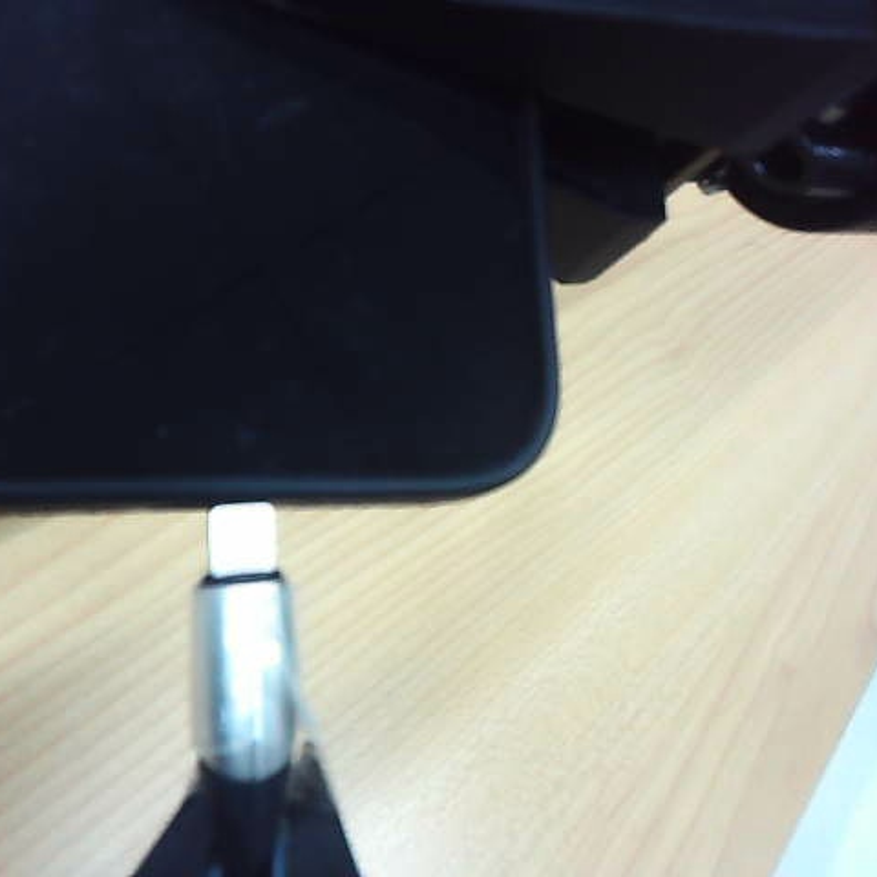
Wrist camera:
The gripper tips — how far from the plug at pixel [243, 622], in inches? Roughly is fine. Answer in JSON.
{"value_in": 1}

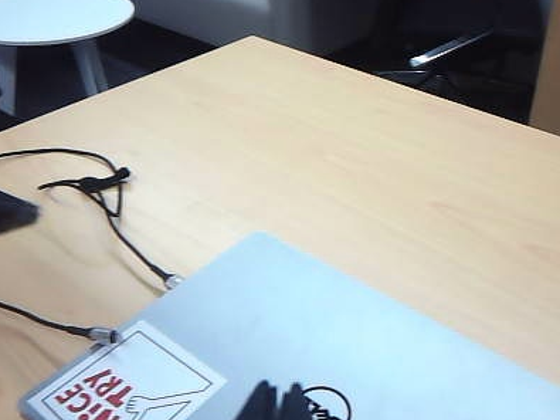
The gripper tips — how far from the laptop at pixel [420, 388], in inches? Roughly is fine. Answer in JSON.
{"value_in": 14}

